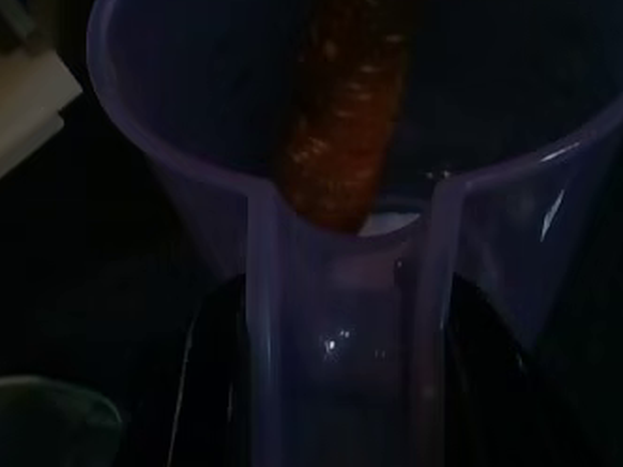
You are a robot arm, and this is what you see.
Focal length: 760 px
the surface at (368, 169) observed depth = 5 inches
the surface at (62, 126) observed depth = 23 inches
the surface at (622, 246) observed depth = 23 inches
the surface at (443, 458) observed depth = 3 inches
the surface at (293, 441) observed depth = 4 inches
